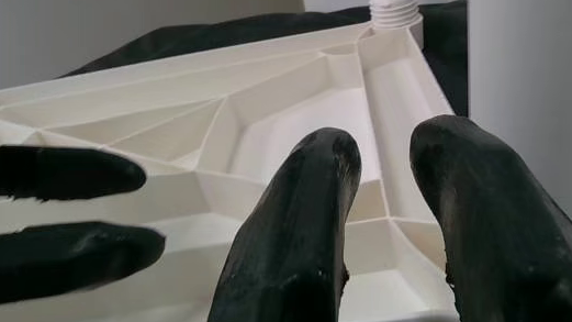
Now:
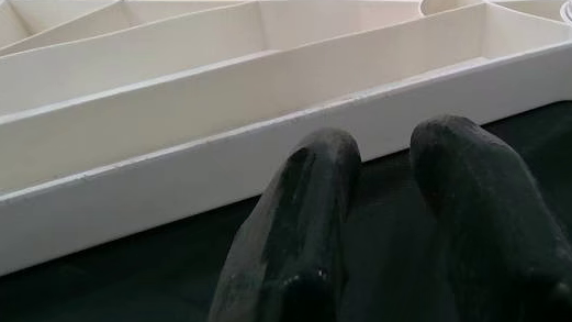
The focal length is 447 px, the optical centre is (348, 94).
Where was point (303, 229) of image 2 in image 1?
on the gripper
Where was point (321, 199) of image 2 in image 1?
on the gripper
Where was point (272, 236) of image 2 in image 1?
on the gripper
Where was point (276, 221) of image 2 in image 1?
on the gripper
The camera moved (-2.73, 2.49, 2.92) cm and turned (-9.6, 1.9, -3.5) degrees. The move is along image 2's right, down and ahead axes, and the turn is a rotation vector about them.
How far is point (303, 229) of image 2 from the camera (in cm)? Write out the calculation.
In image 1: it moves with the camera, so can't triangulate
Depth: about 6.2 cm
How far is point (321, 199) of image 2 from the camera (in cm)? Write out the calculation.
In image 1: it moves with the camera, so can't triangulate
Depth: about 6.8 cm
